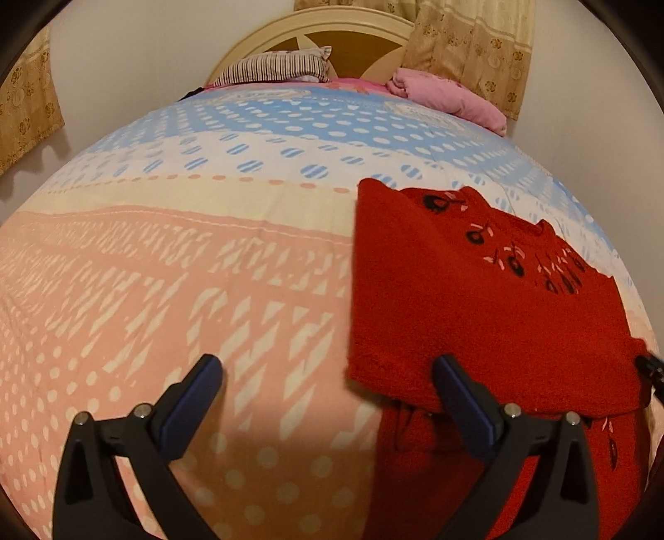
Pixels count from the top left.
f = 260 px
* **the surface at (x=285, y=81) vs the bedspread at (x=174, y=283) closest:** The bedspread at (x=174, y=283)
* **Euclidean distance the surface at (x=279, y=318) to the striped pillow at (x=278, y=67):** 1408 mm
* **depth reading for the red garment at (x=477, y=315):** 127 mm
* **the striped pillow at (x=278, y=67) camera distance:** 941 mm
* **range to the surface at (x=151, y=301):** 136 mm
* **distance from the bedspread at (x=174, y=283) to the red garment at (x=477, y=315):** 188 mm
